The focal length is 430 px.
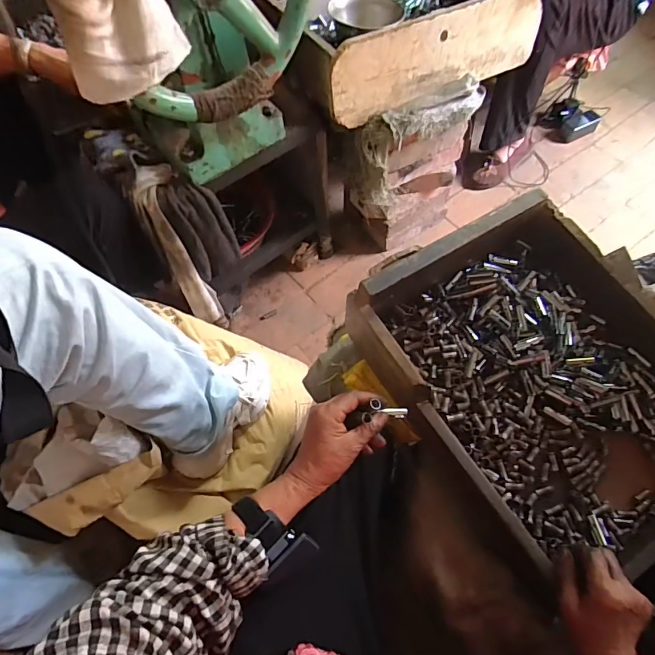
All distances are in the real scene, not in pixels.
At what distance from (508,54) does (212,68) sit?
654 mm

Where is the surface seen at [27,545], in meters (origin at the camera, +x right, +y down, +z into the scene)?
(-0.465, 0.343, 0.667)

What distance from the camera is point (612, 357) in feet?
1.838

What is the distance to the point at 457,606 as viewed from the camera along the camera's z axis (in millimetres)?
466

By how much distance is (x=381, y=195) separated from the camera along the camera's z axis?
103.4 centimetres

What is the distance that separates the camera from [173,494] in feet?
2.332

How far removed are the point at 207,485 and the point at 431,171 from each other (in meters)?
0.872

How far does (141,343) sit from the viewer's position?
0.513m

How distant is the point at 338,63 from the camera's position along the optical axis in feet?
2.768

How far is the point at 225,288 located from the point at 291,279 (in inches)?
7.47

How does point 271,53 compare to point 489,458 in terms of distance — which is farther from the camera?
point 271,53

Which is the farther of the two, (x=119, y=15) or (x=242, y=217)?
(x=242, y=217)

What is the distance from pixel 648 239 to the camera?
124.5 centimetres

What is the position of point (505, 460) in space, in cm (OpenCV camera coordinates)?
(22.9, 17.2, 52.2)

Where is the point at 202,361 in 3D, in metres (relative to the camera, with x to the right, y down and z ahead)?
(-0.191, 0.057, 0.681)

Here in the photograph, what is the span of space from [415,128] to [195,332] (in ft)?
2.028

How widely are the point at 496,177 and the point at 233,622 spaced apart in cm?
132.7

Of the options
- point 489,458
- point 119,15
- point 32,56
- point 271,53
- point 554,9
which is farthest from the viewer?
point 554,9

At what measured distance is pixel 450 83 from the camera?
0.959 metres

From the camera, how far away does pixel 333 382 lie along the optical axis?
0.638 metres

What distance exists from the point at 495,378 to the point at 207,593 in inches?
16.66

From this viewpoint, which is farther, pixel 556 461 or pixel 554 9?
pixel 554 9

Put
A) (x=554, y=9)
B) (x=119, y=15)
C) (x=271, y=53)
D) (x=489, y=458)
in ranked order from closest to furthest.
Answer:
(x=489, y=458), (x=119, y=15), (x=271, y=53), (x=554, y=9)
